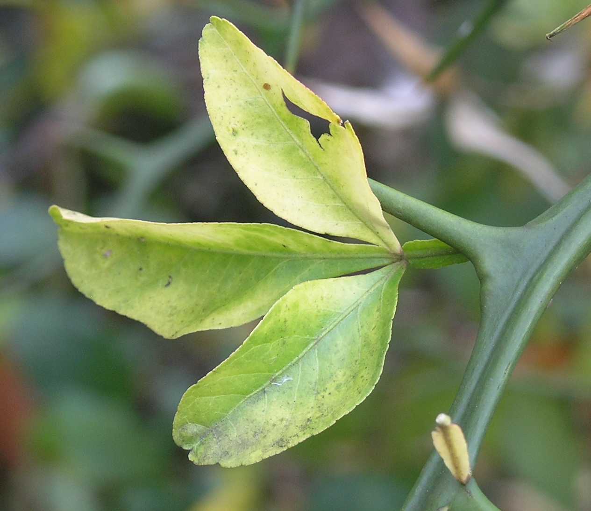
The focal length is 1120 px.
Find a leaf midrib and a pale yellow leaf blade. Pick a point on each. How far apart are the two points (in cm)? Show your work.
Leaf midrib: at (258, 254), depth ≈ 13.3 cm
Pale yellow leaf blade: at (286, 141), depth ≈ 12.9 cm
Difference across the image ≈ 1.3 cm
Depth difference = 13.3 − 12.9 = 0.4 cm
Total distance = √(difference across the image² + depth difference²) = √(1.3² + 0.4²) = 1.4 cm
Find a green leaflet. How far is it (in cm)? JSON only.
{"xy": [196, 267], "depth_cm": 13.6}
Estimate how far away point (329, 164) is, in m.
0.128
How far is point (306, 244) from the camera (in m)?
0.132
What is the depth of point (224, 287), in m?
0.135
